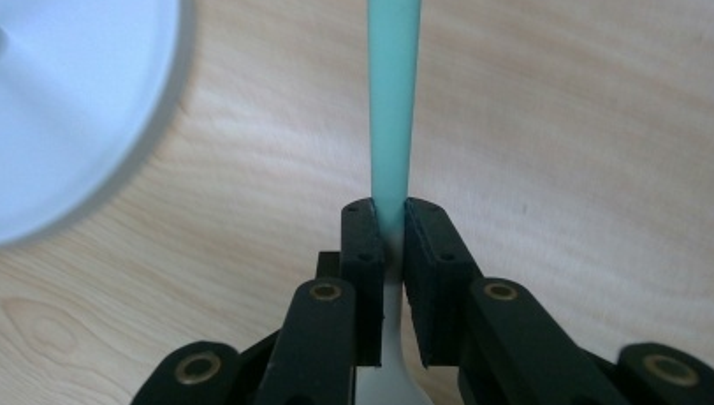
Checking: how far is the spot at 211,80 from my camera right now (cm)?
About 18.3 cm.

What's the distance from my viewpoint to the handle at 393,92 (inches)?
About 3.2 in.

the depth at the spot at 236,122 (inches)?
About 7.0 in.

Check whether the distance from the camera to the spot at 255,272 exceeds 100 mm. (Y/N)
Y.

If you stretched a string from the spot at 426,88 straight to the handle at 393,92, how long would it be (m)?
About 0.091 m.

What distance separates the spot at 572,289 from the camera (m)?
About 0.145 m.

